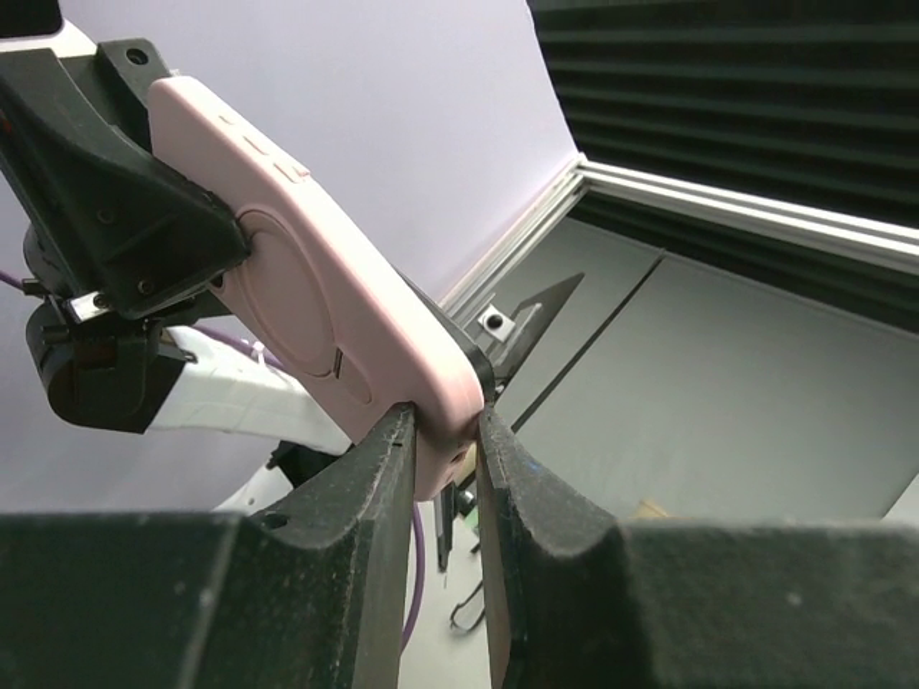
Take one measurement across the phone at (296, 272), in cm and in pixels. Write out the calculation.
Physical span ~ 15.0 cm
Edges: (148, 103), (462, 460)
Span in pixels = sqrt((462 - 148)**2 + (460 - 103)**2) = 475 px
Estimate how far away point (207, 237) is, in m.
0.183
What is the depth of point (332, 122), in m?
0.664
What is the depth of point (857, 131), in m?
2.099
